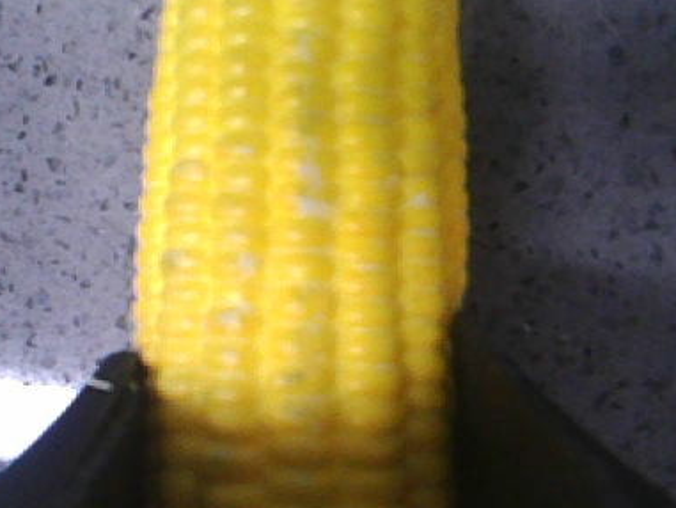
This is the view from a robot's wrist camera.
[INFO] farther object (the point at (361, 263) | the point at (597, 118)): point at (597, 118)
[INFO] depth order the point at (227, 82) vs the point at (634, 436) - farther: point at (634, 436)
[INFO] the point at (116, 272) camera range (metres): 0.158
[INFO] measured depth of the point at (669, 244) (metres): 0.149
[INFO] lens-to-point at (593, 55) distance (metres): 0.151
